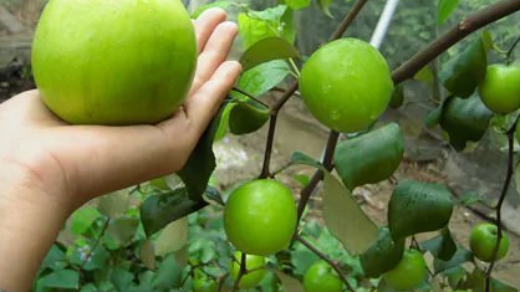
Report the depth value at the large green fruit at (113, 50). Use metres. Reply in plain English. -> The large green fruit at (113, 50) appears at a camera distance of 0.459m.
how far between the spot at (458, 112) and the large green fruit at (113, 50)
Use metres. Reply in plain English. -> The 3D distance between the spot at (458, 112) and the large green fruit at (113, 50) comes to 0.257m.
Measured from the camera, is the spot at (458, 112) farther than the spot at (97, 68)? -> Yes
Where along the depth axis is the sunlit leaf at (351, 210), counting from the camera? Use metres. Reply in plain English. -> Looking through the camera, the sunlit leaf at (351, 210) is about 0.497m away.
Please compute the straight-line distance between the spot at (97, 68) and the sunlit leaf at (351, 210). Use metres. Reply in plain English. -> The distance from the spot at (97, 68) to the sunlit leaf at (351, 210) is 0.169m.
